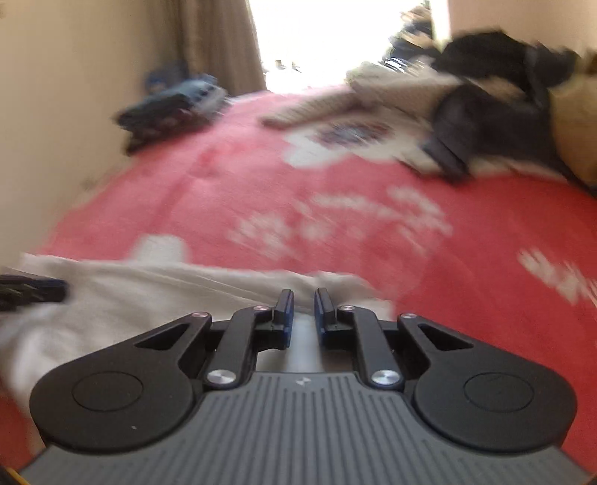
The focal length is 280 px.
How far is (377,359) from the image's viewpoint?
0.215ft

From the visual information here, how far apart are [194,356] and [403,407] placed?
5.7 cm

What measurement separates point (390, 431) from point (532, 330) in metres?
0.170

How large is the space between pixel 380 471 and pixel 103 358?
70mm

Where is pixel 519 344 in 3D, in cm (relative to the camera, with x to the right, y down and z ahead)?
(14.0, 6.6, 13.0)

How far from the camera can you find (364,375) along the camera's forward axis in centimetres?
6.0

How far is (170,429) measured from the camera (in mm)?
38

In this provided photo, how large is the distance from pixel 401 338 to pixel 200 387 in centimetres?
6.2

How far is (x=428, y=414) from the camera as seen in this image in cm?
4.2

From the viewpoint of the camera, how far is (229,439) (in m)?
0.039

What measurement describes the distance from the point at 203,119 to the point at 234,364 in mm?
654

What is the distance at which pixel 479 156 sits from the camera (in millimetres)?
288

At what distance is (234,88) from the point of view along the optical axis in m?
1.526

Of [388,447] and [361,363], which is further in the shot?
[361,363]

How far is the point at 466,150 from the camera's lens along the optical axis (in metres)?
0.292

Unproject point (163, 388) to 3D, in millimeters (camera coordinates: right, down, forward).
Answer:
(-31, 32, 49)

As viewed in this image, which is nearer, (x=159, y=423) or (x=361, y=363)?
(x=159, y=423)

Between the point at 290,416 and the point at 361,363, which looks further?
the point at 361,363

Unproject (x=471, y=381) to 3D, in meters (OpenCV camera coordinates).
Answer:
(0.039, 0.032, 0.050)

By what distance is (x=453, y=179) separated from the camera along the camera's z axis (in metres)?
0.285

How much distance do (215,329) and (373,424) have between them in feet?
0.200
